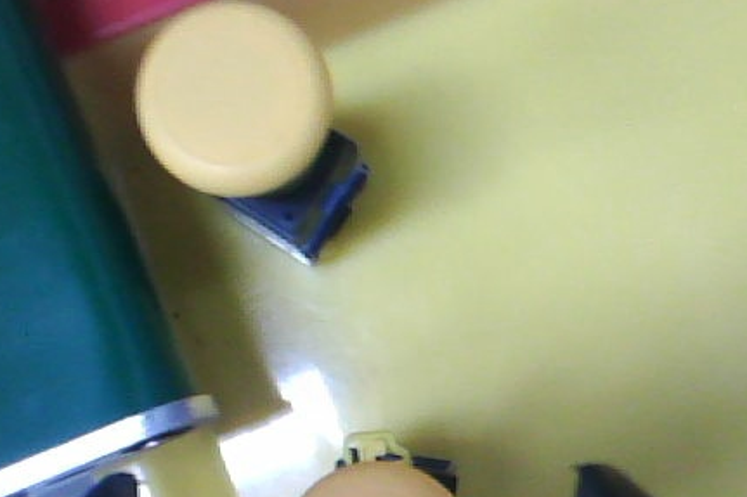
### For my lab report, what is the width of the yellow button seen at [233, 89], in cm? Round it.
4

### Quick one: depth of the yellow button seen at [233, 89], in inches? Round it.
7

